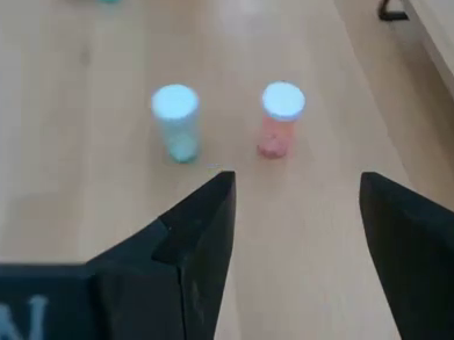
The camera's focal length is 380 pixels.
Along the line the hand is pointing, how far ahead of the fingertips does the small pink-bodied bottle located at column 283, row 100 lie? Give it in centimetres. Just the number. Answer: 13.1
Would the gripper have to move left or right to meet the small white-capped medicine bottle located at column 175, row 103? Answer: left
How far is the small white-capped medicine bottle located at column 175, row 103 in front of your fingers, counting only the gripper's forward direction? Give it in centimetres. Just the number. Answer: 12.2
